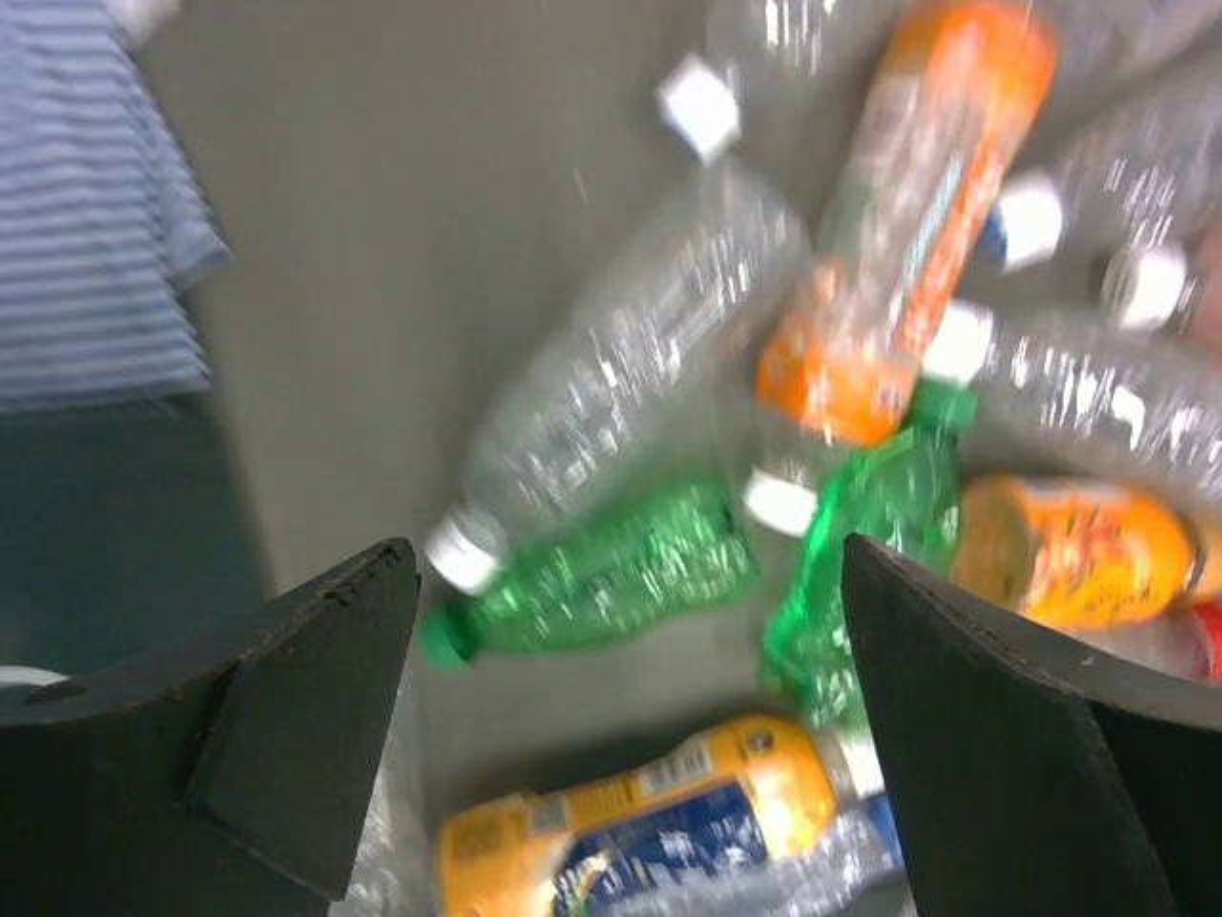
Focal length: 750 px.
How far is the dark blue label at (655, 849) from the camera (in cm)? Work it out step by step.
True size ≈ 9.3 cm
Opposite edges: (555, 878), (756, 821)
Size in the image = √((756 - 555)² + (878 - 821)²) = 209 px
Depth = focal length · true size / size in the image = 750 · 9.3 / 209 = 33.4 cm
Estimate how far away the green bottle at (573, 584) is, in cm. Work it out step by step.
True size ≈ 15.2 cm
Opposite edges: (422, 636), (739, 529)
Size in the image = √((739 - 422)² + (636 - 529)²) = 335 px
Depth = focal length · true size / size in the image = 750 · 15.2 / 335 = 34.0 cm
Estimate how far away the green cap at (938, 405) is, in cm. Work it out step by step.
True size ≈ 2.7 cm
Opposite edges: (913, 398), (974, 416)
Size in the image = √((974 - 913)² + (416 - 398)²) = 64 px
Depth = focal length · true size / size in the image = 750 · 2.7 / 64 = 31.6 cm
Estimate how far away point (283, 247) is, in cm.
34.7
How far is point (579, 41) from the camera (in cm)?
32.8
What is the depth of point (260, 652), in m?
0.090
